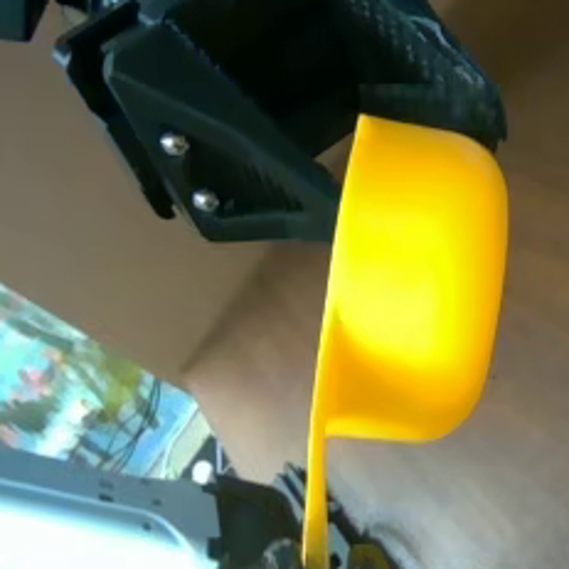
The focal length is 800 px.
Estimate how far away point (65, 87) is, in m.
0.898
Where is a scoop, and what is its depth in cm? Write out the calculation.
Pixel: (422, 217)
Opposite edges: (321, 350), (487, 374)
Size in the image = √((487 - 321)² + (374 - 350)²) = 168 px
Physical size ≈ 2.8 cm
Depth = focal length × physical size / size in the image = 800 × 2.8 / 168 = 13.3 cm
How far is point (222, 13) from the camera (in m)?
0.221
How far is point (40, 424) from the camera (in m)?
2.679
